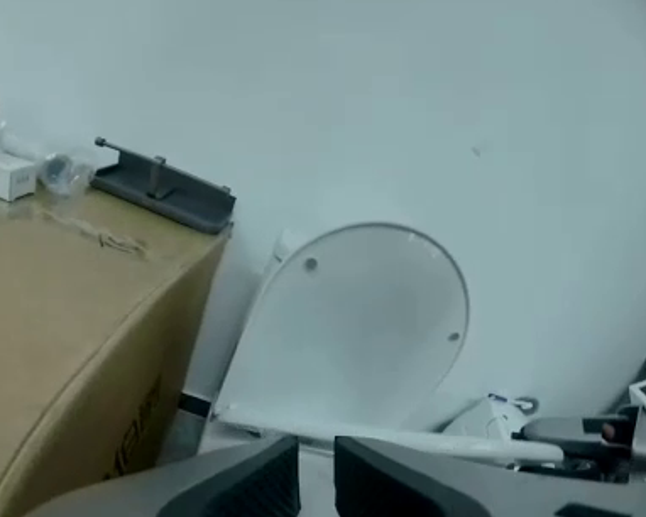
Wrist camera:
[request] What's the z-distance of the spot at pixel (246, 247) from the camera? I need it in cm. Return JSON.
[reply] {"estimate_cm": 55.8}
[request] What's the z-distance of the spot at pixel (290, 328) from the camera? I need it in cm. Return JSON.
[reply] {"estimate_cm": 35.2}
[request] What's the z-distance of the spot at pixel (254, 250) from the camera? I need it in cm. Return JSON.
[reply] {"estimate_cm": 56.1}
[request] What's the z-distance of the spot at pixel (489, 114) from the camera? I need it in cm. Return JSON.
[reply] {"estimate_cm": 49.6}
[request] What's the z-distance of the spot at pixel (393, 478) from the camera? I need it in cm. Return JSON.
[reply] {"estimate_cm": 5.4}
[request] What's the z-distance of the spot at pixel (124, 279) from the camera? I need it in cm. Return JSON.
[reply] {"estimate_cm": 23.4}
